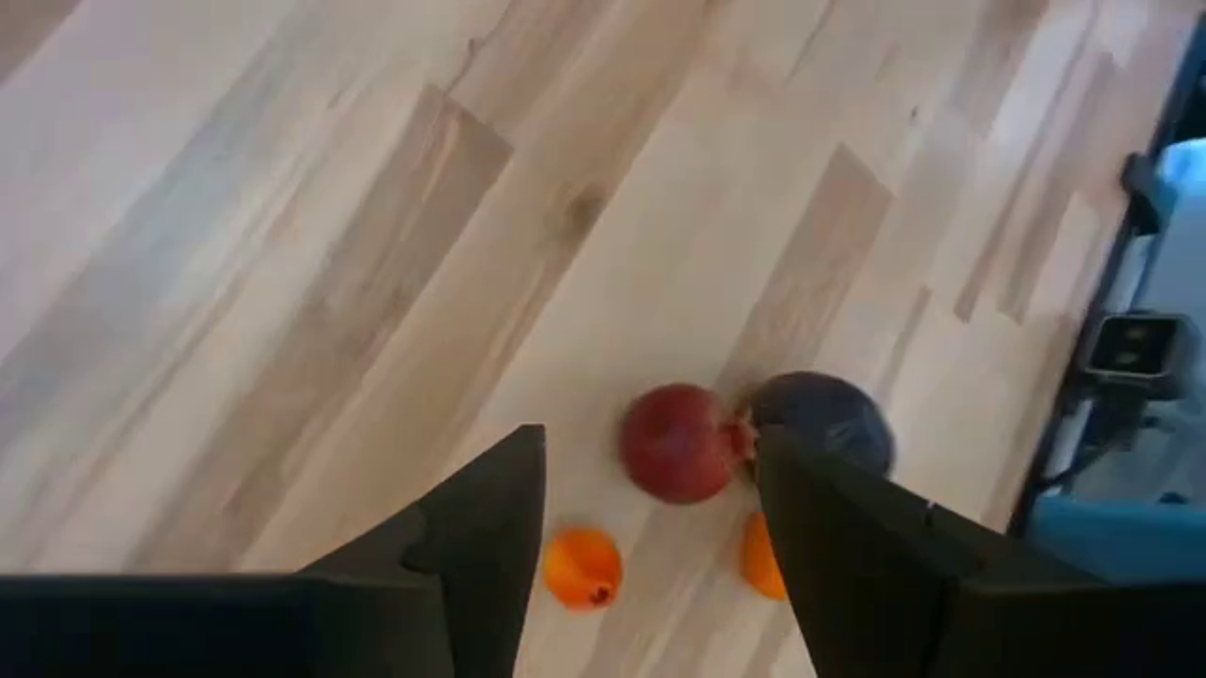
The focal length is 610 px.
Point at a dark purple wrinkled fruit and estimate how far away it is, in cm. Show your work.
Pixel: (811, 403)
Edge pixels: (757, 388), (894, 440)
Apparent size = sqrt((894 - 757)^2 + (440 - 388)^2) = 147 px
Actual size: about 6.0 cm
Distance from the camera = focal length * actual size / apparent size = 610 * 6.0 / 147 = 24.9 cm
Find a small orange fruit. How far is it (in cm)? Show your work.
Pixel: (585, 567)
Edge pixels: (582, 528), (582, 609)
Apparent size = 609 - 528 = 81 px
Actual size: about 2.9 cm
Distance from the camera = focal length * actual size / apparent size = 610 * 2.9 / 81 = 21.8 cm
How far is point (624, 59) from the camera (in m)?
0.261
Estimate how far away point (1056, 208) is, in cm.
38.9
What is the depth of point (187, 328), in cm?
19.7
